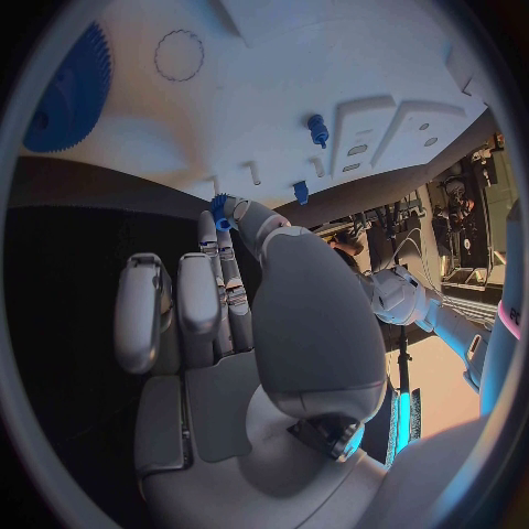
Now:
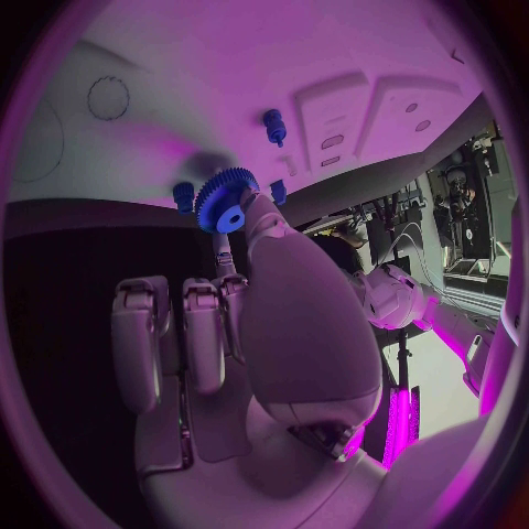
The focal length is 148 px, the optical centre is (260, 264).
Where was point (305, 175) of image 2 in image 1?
[327, 178]
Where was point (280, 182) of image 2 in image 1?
[303, 183]
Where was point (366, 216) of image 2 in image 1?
[366, 224]
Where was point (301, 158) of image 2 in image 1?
[327, 162]
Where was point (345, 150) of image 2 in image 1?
[365, 158]
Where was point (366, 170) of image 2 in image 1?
[377, 178]
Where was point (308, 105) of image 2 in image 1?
[348, 117]
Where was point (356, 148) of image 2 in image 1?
[373, 158]
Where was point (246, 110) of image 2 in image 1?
[297, 111]
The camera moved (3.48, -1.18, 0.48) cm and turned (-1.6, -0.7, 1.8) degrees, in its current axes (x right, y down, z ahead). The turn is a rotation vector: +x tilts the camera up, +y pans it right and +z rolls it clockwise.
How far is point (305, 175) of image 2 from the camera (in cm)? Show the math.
In image 1: (327, 178)
Lens distortion: too large to triangulate
Depth by eye: about 19.2 cm
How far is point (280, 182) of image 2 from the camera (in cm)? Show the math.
In image 1: (303, 183)
Lens distortion: too large to triangulate
Depth by eye: about 18.9 cm
